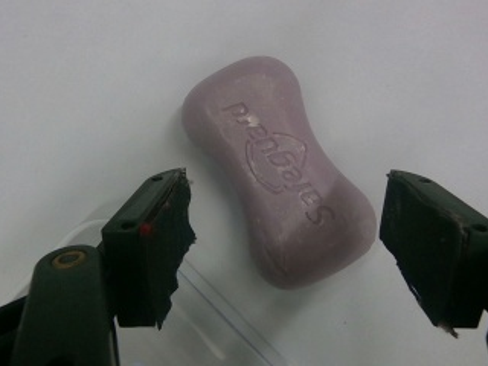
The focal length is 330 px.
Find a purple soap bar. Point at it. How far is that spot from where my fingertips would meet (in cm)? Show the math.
Where the fingertips would meet: at (286, 202), depth ≈ 11.2 cm
Purple soap bar: at (307, 209), depth ≈ 12.0 cm
Ahead = object depth - fingertip depth = 12.0 - 11.2 = 0.8 cm
Right of the fingertips ≈ 0.8 cm
Down from the fingertips ≈ 0.3 cm
Distance = √(ahead² + right² + down²) = √(0.8² + 0.8² + 0.3²) = 1.2 cm
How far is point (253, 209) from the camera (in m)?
0.124
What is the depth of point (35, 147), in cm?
16.1
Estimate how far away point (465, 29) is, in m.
0.161
